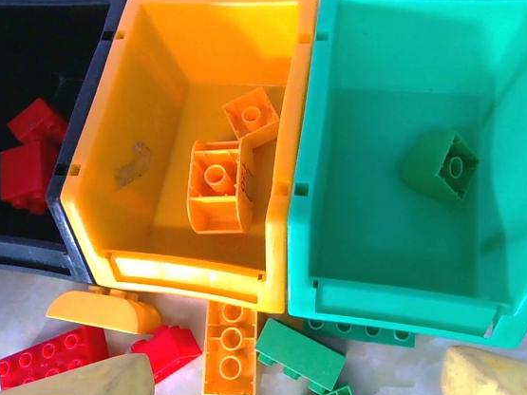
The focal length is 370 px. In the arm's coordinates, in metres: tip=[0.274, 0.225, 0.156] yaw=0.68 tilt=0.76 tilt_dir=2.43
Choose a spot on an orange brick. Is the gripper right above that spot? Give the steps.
Orange brick: at (231, 342)
Going straight down, the gripper lands at: (330, 354)
Error right in the image ≈ -0.061 m
Error up in the image ≈ 0.007 m
Image right, in the arm's axes = (cos(yaw), sin(yaw)) = (cos(0.68), sin(0.68)) = (0.778, 0.629)
Image up, in the arm's axes = (-sin(yaw), cos(yaw)) = (-0.629, 0.778)
Move = error right × image right + error up × image up = -0.061 × (0.778, 0.629) + 0.007 × (-0.629, 0.778) = (-0.052, -0.033) m
New position = tip + move = (0.274, 0.225) + (-0.052, -0.033) = (0.222, 0.192) m
Length of the move = √((-0.052)² + (-0.033)²) = 0.062 m
Lined up (within 0.02 m)? 0.062 ≥ 0.02, so no
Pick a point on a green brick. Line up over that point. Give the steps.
Green brick: at (302, 354)
Going straight down, the gripper lands at: (330, 354)
Error right in the image ≈ -0.016 m
Error up in the image ≈ 0.000 m
Image right, in the arm's axes = (cos(yaw), sin(yaw)) = (cos(0.68), sin(0.68)) = (0.778, 0.629)
Image up, in the arm's axes = (-sin(yaw), cos(yaw)) = (-0.629, 0.778)
Move = error right × image right + error up × image up = -0.016 × (0.778, 0.629) + 0.000 × (-0.629, 0.778) = (-0.012, -0.010) m
New position = tip + move = (0.274, 0.225) + (-0.012, -0.010) = (0.262, 0.215) m
Length of the move = √((-0.012)² + (-0.010)²) = 0.016 m
Lined up to begin with (within 0.02 m)? 0.016 < 0.02, so yes
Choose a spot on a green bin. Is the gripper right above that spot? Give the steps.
Green bin: at (410, 313)
Going straight down, the gripper lands at: (330, 354)
Error right in the image ≈ 0.043 m
Error up in the image ≈ 0.019 m
Image right, in the arm's axes = (cos(yaw), sin(yaw)) = (cos(0.68), sin(0.68)) = (0.778, 0.629)
Image up, in the arm's axes = (-sin(yaw), cos(yaw)) = (-0.629, 0.778)
Move = error right × image right + error up × image up = 0.043 × (0.778, 0.629) + 0.019 × (-0.629, 0.778) = (0.022, 0.042) m
New position = tip + move = (0.274, 0.225) + (0.022, 0.042) = (0.296, 0.267) m
Length of the move = √(0.022² + 0.042²) = 0.047 m
Lined up (within 0.02 m)? 0.047 ≥ 0.02, so no
